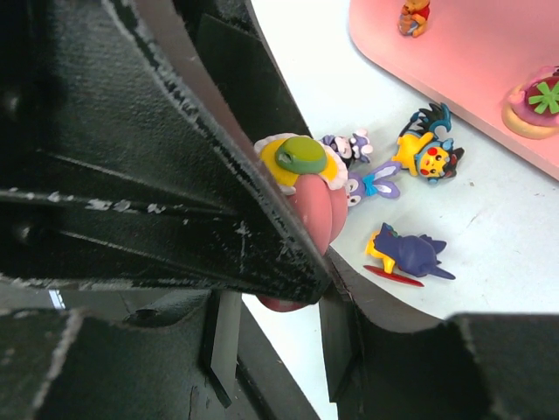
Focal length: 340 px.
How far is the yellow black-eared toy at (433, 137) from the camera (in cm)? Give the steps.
Physical span ≈ 6.9 cm
Edge pixels: (420, 175), (445, 104)
Span in the image = √((445 - 420)² + (175 - 104)²) = 75 px
Distance = focal length · physical span / span in the image = 340 · 6.9 / 75 = 31.3 cm
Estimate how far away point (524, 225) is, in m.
0.309
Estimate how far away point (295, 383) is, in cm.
29.9
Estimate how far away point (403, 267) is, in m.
0.286
